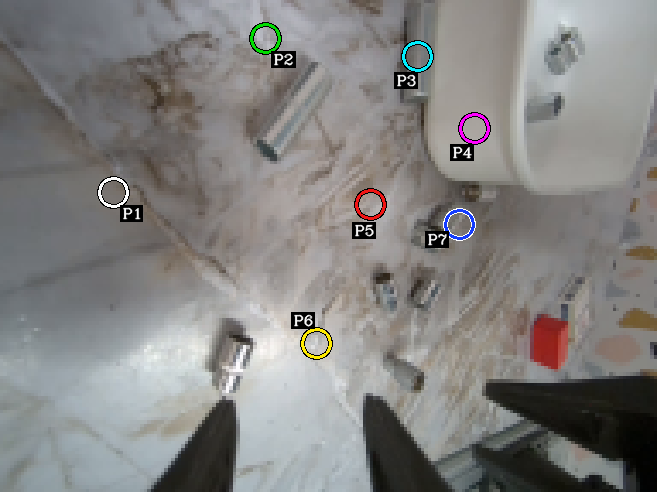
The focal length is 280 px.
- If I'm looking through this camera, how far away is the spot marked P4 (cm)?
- 17.2 cm
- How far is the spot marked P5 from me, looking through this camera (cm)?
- 19.0 cm
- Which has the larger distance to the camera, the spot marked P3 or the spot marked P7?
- the spot marked P7
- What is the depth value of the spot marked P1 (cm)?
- 10.5 cm
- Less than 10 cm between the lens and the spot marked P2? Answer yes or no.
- no
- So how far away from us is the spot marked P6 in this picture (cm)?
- 18.0 cm
